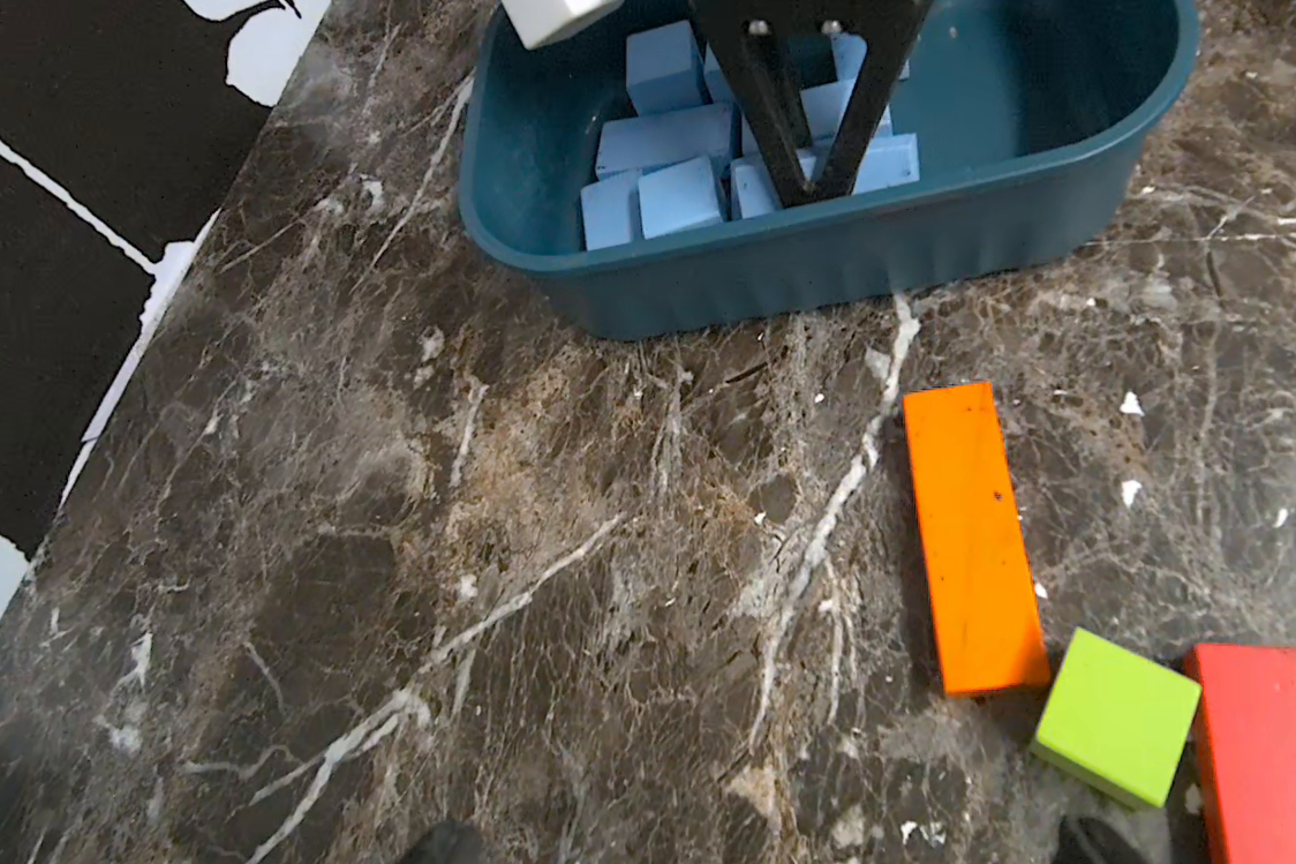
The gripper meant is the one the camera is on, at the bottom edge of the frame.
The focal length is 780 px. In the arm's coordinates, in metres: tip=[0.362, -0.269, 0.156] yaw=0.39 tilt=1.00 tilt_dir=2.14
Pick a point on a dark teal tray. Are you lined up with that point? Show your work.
Dark teal tray: pixel (1053, 61)
Where the gripper would land if lowered vertically: (892, 863)
Gap right in the image ≈ 0.089 m
Gap up in the image ≈ 0.267 m
Image right, in the arm's axes = (cos(yaw), sin(yaw)) = (cos(0.39), sin(0.39)) = (0.925, 0.380)
Image up, in the arm's axes = (-sin(yaw), cos(yaw)) = (-0.380, 0.925)
Move = gap right × image right + gap up × image up = 0.089 × (0.925, 0.380) + 0.267 × (-0.380, 0.925) = (-0.019, 0.281) m
New position = tip + move = (0.362, -0.269) + (-0.019, 0.281) = (0.343, 0.012) m
Length of the move = √((-0.019)² + 0.281²) = 0.282 m
Lined up (within 0.02 m)? 0.282 ≥ 0.02, so no
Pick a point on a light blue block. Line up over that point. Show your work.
Light blue block: pixel (661, 51)
Where the gripper would land if lowered vertically: (892, 863)
Gap right in the image ≈ -0.069 m
Gap up in the image ≈ 0.289 m
Image right, in the arm's axes = (cos(yaw), sin(yaw)) = (cos(0.39), sin(0.39)) = (0.925, 0.380)
Image up, in the arm's axes = (-sin(yaw), cos(yaw)) = (-0.380, 0.925)
Move = gap right × image right + gap up × image up = -0.069 × (0.925, 0.380) + 0.289 × (-0.380, 0.925) = (-0.174, 0.241) m
New position = tip + move = (0.362, -0.269) + (-0.174, 0.241) = (0.188, -0.028) m
Length of the move = √((-0.174)² + 0.241²) = 0.297 m
Lined up before the move (within 0.02 m)? 0.297 ≥ 0.02, so no
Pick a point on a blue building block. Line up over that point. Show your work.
Blue building block: pixel (646, 142)
Where the gripper would land if lowered vertically: (892, 863)
Gap right in the image ≈ -0.079 m
Gap up in the image ≈ 0.254 m
Image right, in the arm's axes = (cos(yaw), sin(yaw)) = (cos(0.39), sin(0.39)) = (0.925, 0.380)
Image up, in the arm's axes = (-sin(yaw), cos(yaw)) = (-0.380, 0.925)
Move = gap right × image right + gap up × image up = -0.079 × (0.925, 0.380) + 0.254 × (-0.380, 0.925) = (-0.170, 0.205) m
New position = tip + move = (0.362, -0.269) + (-0.170, 0.205) = (0.192, -0.064) m
Length of the move = √((-0.170)² + 0.205²) = 0.266 m
Lined up before the move (within 0.02 m)? 0.266 ≥ 0.02, so no
